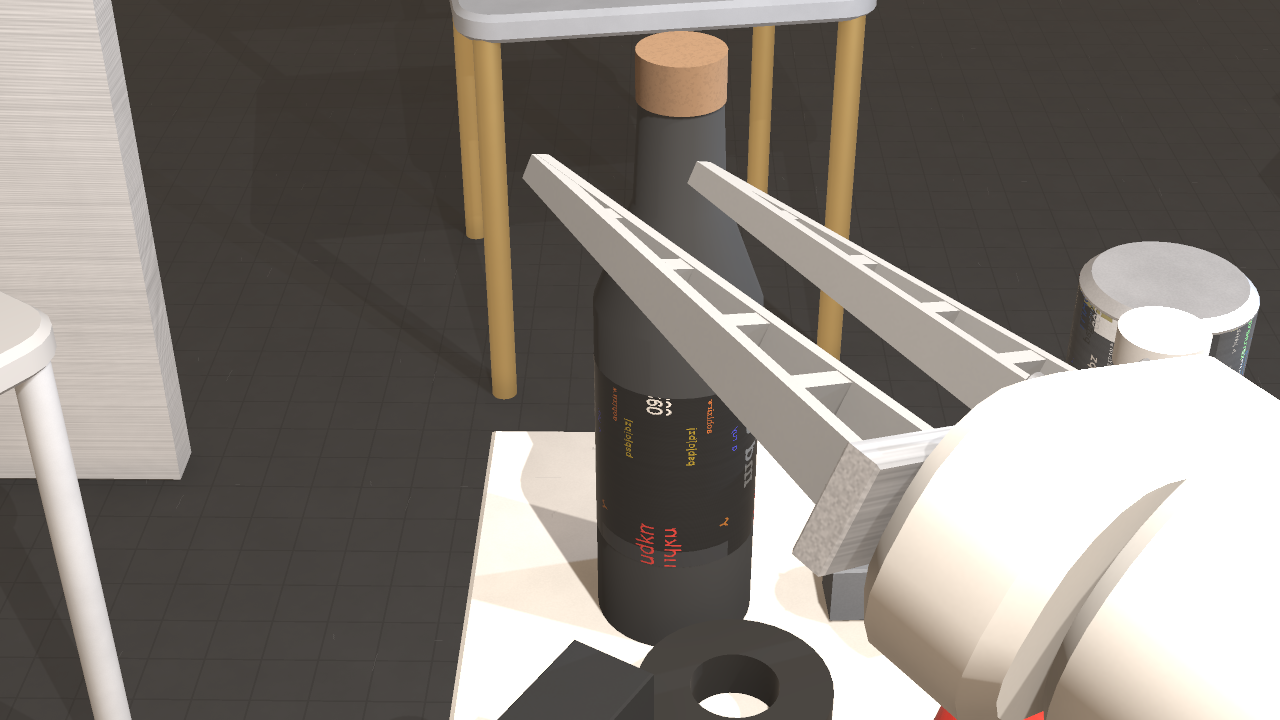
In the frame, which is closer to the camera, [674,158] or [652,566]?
[674,158]

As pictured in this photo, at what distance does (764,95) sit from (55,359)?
0.96m

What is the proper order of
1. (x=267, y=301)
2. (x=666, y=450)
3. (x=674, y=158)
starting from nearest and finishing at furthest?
(x=674, y=158) < (x=666, y=450) < (x=267, y=301)

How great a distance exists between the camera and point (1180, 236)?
88.89 inches

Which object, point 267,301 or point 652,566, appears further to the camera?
point 267,301

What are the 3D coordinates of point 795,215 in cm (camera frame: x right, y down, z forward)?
(2.9, -2.7, 31.7)

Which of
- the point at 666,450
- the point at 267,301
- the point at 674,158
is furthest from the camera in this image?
the point at 267,301

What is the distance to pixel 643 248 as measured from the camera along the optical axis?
27.0 centimetres

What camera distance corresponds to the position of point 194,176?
94.68 inches

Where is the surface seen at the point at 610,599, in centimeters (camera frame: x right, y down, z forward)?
(-1.1, 9.2, 65.3)

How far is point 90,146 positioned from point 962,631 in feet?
4.92

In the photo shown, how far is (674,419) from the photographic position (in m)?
0.59

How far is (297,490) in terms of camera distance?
1.79m

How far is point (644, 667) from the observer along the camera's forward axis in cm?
61.3

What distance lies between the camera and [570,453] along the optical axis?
755 mm

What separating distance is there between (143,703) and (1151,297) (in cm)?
115.2

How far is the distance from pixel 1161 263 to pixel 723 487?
19.2 cm

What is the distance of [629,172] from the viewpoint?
7.924 feet

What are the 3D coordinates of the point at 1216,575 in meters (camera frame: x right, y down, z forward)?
(0.072, 0.027, 0.214)

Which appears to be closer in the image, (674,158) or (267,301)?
(674,158)

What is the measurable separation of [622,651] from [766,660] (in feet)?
0.20

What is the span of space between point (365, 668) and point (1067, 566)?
1414 millimetres

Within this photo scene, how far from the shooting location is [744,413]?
0.25m
